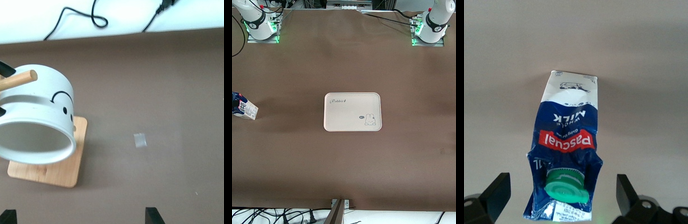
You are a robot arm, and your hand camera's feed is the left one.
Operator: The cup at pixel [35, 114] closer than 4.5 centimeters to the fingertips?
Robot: no
